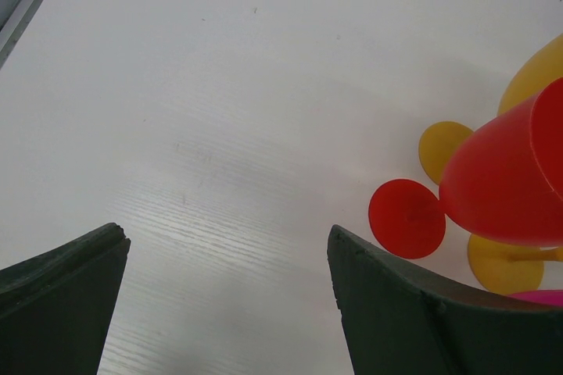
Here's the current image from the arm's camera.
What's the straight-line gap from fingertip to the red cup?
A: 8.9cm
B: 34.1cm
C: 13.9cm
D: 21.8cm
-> C
